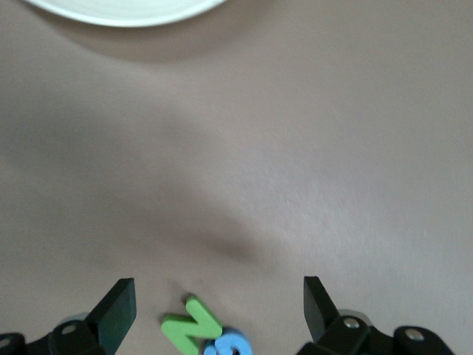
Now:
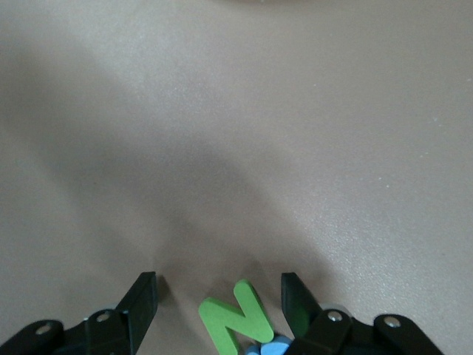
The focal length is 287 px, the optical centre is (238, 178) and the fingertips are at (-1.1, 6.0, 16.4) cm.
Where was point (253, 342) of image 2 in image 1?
[208, 340]
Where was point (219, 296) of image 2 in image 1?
[175, 311]
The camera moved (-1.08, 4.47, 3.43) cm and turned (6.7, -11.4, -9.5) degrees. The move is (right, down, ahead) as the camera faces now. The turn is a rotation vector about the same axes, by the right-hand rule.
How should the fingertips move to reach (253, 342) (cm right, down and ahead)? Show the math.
In image 1: (208, 340)
Lens distortion: small
Without the rotation = (208, 340) rotated by (-6.7, 11.4, 9.5) degrees = (234, 382)
Shift in y = 382 - 342 = 40 px
Pixels from centre = 382 - 178 = 204 px
Depth = (focal length × move down - pixels from centre × move ahead) / shift = (287 × 4.47 - 204 × 3.43) / 40 = (1282.89 - 699.72) / 40 = 583.17 / 40 = 14.6 cm
Right of the camera = (x - centre x) × depth / focal length = (253 - 238) × 14.6 / 287 = 0.8 cm
Down from the camera = (y - centre y) × depth / focal length = (342 - 178) × 14.6 / 287 = 8.3 cm
Offset = (right, down, depth) - fingertips = (0.8, 8.3, 14.6) - (-1.1, 6.0, 16.4) = (1.9, 2.3, -1.8) cm
Is that point where the fingertips would close? no
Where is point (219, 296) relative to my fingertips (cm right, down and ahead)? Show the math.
In image 1: (175, 311)
Lens distortion: small
Without the rotation = (175, 311) rotated by (-6.7, 11.4, 9.5) degrees = (207, 341)
Shift in y = 341 - 296 = 45 px
Pixels from centre = 341 - 178 = 163 px
Depth = (focal length × move down - pixels from centre × move ahead) / shift = (287 × 4.47 - 163 × 3.43) / 45 = (1282.89 - 559.09) / 45 = 723.8 / 45 = 16.1 cm
Right of the camera = (x - centre x) × depth / focal length = (219 - 238) × 16.1 / 287 = -1.1 cm
Down from the camera = (y - centre y) × depth / focal length = (296 - 178) × 16.1 / 287 = 6.6 cm
Offset = (right, down, depth) - fingertips = (-1.1, 6.6, 16.1) - (-1.1, 6.0, 16.4) = (0.0, 0.6, -0.3) cm
Is that point where the fingertips would close? yes
